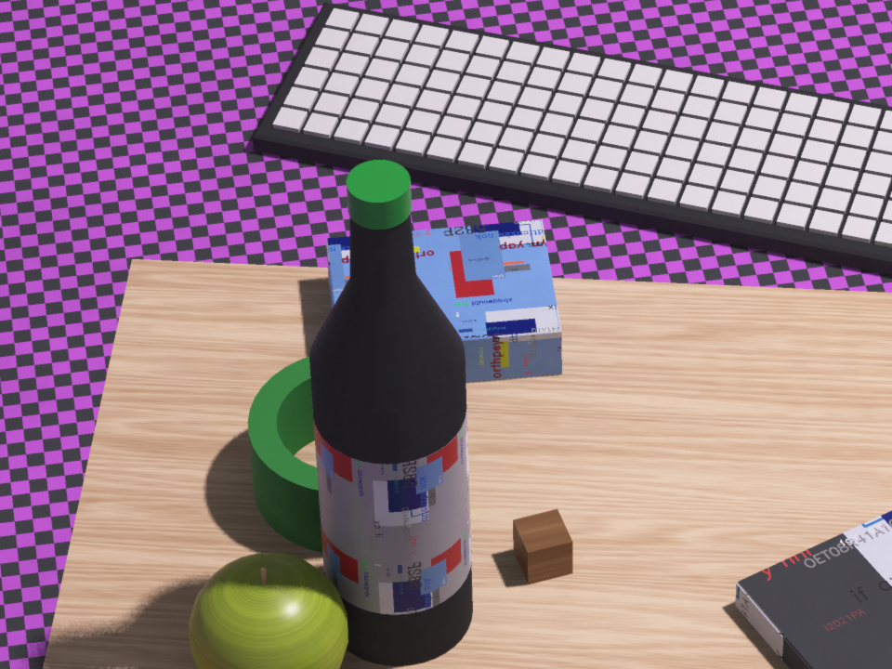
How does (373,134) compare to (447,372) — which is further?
(373,134)

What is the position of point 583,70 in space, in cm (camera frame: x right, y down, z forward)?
(8.1, -15.7, 228.1)

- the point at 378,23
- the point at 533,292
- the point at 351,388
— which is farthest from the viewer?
the point at 378,23

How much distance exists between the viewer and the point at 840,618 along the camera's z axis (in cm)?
196.4

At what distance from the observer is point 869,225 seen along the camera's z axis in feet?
7.144

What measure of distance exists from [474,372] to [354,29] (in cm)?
29.8

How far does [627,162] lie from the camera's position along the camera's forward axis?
222.1 centimetres

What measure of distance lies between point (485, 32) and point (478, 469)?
1.151 ft

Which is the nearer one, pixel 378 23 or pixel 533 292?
pixel 533 292

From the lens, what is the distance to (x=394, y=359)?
1833 mm

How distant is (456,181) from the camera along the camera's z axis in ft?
7.301

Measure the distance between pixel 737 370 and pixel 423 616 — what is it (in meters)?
0.273

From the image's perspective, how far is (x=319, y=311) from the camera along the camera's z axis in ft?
7.095

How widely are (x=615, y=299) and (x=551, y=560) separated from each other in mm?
215

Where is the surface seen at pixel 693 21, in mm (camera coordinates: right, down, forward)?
(151, -190, 2337)

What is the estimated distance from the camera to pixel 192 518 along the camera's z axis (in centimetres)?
205.1

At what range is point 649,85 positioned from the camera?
227.0 centimetres
